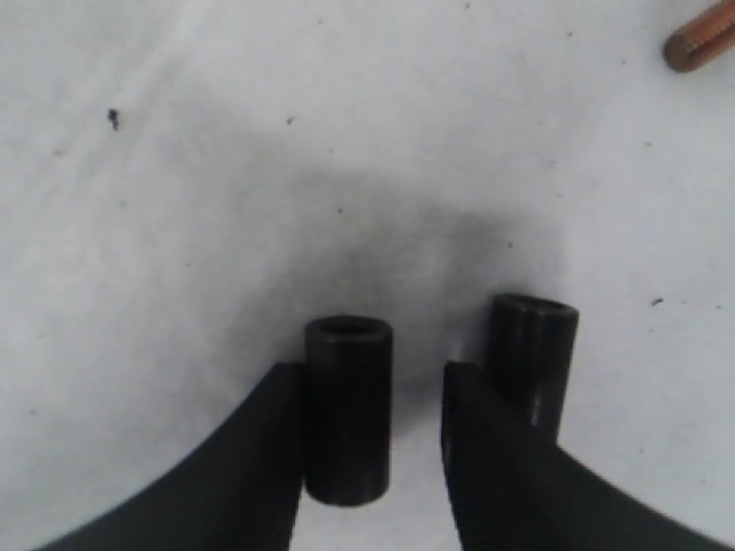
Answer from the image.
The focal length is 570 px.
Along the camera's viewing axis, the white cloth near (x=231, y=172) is 111 mm out.
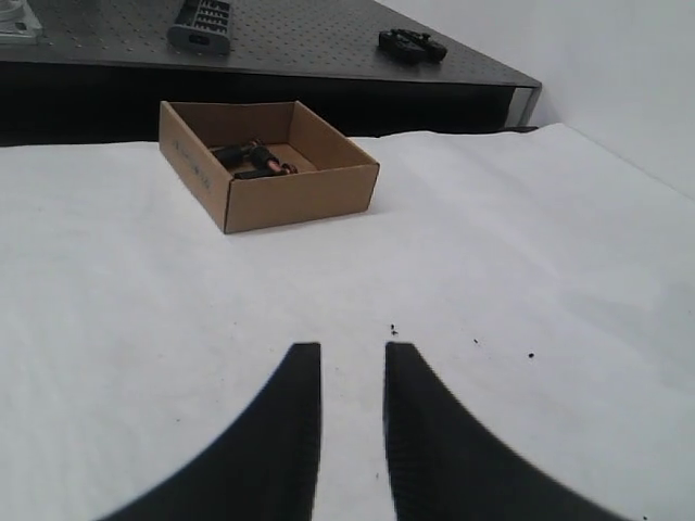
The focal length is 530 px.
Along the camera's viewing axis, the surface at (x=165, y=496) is 64 mm out.
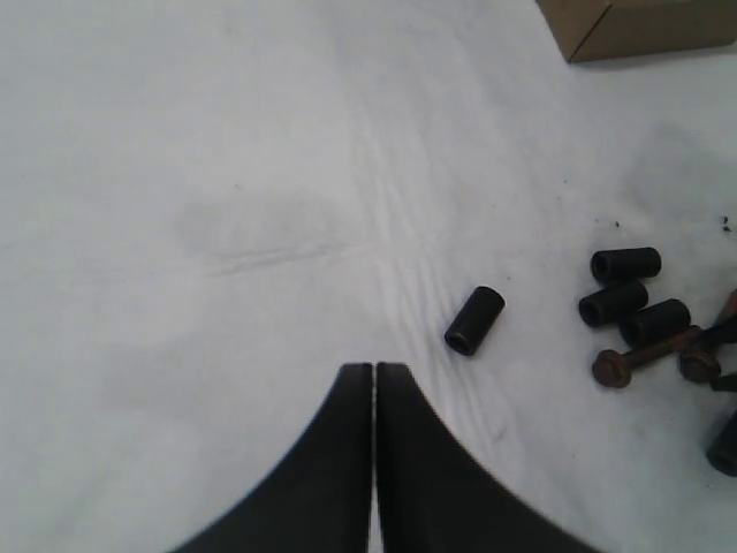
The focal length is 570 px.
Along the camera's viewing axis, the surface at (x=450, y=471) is 77 mm out.
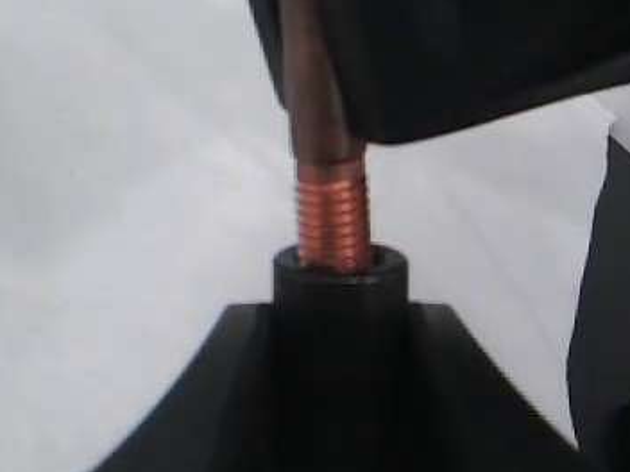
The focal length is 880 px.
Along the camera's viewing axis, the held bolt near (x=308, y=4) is 99 mm out.
